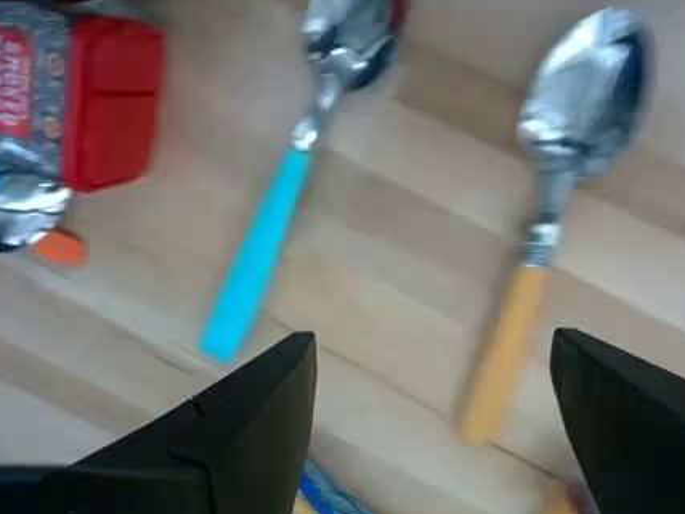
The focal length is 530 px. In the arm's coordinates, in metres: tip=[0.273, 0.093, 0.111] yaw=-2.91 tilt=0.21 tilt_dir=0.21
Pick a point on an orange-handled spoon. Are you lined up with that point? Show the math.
Orange-handled spoon: pixel (543, 259)
Where the gripper would land: (482, 213)
Gap right in the picture ≈ 0.026 m
Gap up in the picture ≈ -0.016 m
Picture right, in the arm's axes = (cos(yaw), sin(yaw)) = (cos(-2.91), sin(-2.91)) = (-0.973, -0.230)
Picture up, in the arm's axes = (-sin(yaw), cos(yaw)) = (0.230, -0.973)
Move = gap right × picture right + gap up × picture up = 0.026 × (-0.973, -0.230) + (-0.016) × (0.230, -0.973) = (-0.029, 0.010) m
Goal = tip + move = (0.273, 0.093) + (-0.029, 0.010) = (0.244, 0.103) m
Distance to move = √((-0.029)² + 0.010²) = 0.031 m
Lined up (within 0.02 m)? 0.031 ≥ 0.02, so no
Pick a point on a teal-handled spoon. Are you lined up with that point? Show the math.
Teal-handled spoon: pixel (262, 248)
Where the gripper would land: (482, 213)
Gap right in the picture ≈ -0.095 m
Gap up in the picture ≈ -0.017 m
Picture right, in the arm's axes = (cos(yaw), sin(yaw)) = (cos(-2.91), sin(-2.91)) = (-0.973, -0.230)
Picture up, in the arm's axes = (-sin(yaw), cos(yaw)) = (0.230, -0.973)
Move = gap right × picture right + gap up × picture up = -0.095 × (-0.973, -0.230) + (-0.017) × (0.230, -0.973) = (0.089, 0.038) m
Goal = tip + move = (0.273, 0.093) + (0.089, 0.038) = (0.362, 0.131) m
Distance to move = √(0.089² + 0.038²) = 0.097 m
Lined up (within 0.02 m)? 0.097 ≥ 0.02, so no
